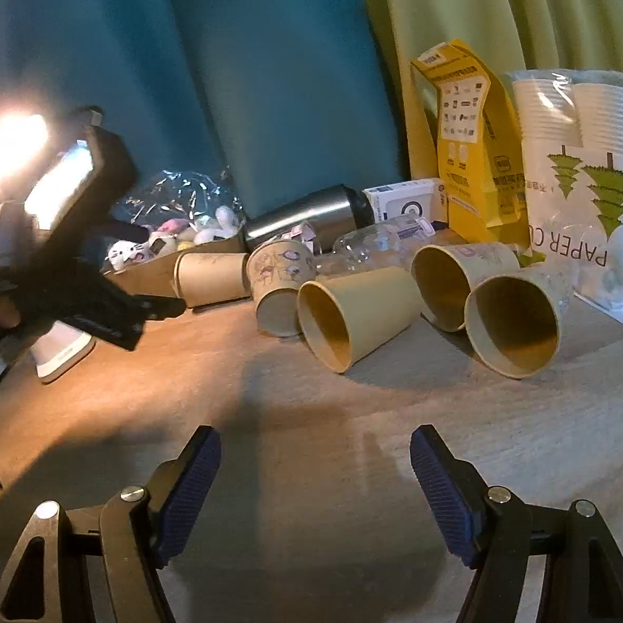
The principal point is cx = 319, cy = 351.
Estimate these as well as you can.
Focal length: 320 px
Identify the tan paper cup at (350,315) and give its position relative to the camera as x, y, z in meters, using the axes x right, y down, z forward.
0.023, -0.019, 0.210

